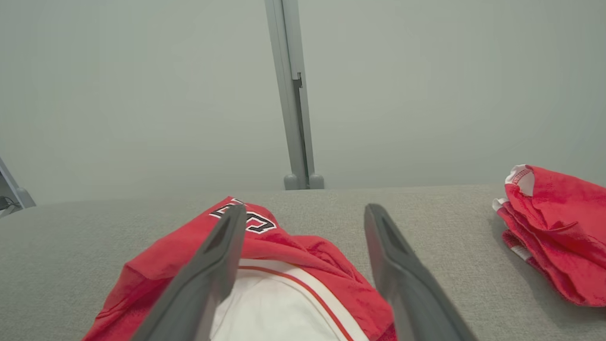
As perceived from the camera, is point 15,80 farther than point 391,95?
Yes

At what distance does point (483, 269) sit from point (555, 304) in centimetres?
6.0

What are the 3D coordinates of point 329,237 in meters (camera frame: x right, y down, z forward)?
(0.031, 0.081, 0.351)

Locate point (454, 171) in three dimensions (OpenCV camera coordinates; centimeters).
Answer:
(38.3, 0.4, 74.9)

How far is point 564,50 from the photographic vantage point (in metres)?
0.595

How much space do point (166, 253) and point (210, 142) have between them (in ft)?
1.953

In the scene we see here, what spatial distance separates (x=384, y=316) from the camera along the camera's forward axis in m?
0.208

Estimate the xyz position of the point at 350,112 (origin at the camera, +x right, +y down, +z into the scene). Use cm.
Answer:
(11.3, -13.9, 72.2)

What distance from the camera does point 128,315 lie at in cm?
24.8

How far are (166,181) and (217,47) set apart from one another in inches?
17.34

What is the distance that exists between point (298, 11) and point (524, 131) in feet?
1.892

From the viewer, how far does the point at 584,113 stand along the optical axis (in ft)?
2.099

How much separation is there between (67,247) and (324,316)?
38.9 cm

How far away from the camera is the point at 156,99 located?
78.0 cm

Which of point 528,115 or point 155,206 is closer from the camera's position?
point 155,206

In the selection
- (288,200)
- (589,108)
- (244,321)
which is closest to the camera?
(244,321)

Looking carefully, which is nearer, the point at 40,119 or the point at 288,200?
the point at 288,200

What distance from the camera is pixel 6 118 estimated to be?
873 mm

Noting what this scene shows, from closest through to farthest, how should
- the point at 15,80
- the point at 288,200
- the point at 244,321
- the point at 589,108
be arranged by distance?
the point at 244,321, the point at 288,200, the point at 589,108, the point at 15,80

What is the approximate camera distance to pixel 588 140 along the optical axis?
2.177 ft

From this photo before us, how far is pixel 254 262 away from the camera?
0.247 meters

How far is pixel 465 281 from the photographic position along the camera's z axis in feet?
0.893

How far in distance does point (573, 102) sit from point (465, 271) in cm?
60.5
